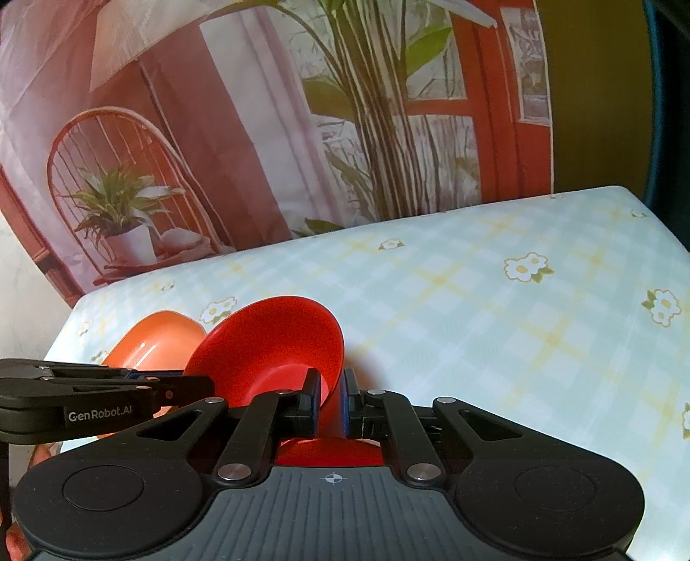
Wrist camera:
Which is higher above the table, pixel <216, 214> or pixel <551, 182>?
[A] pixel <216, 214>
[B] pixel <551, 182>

A

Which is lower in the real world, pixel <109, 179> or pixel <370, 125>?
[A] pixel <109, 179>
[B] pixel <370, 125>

B

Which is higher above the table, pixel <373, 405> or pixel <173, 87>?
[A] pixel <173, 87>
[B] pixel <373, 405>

A

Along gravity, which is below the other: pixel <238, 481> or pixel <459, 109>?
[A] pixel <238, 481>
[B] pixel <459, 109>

B

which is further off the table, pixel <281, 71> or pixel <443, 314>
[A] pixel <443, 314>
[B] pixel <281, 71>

B

